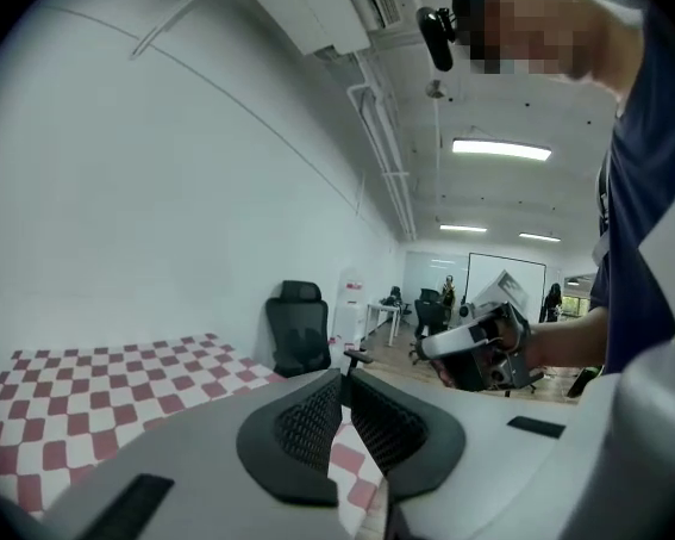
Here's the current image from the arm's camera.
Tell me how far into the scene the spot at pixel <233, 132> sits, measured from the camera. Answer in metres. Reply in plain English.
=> The spot at pixel <233, 132> lies at roughly 0.846 m from the camera.
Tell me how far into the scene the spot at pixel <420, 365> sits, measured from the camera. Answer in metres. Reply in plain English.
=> The spot at pixel <420, 365> lies at roughly 2.300 m from the camera.
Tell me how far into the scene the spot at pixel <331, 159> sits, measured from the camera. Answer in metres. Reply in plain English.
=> The spot at pixel <331, 159> lies at roughly 1.789 m from the camera.
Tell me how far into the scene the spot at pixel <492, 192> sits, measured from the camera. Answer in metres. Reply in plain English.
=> The spot at pixel <492, 192> lies at roughly 3.124 m from the camera.
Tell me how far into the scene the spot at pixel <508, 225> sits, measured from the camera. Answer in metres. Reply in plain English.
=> The spot at pixel <508, 225> lies at roughly 3.766 m from the camera.
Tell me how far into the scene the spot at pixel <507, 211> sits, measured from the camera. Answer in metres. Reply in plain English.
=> The spot at pixel <507, 211> lies at roughly 3.509 m from the camera.
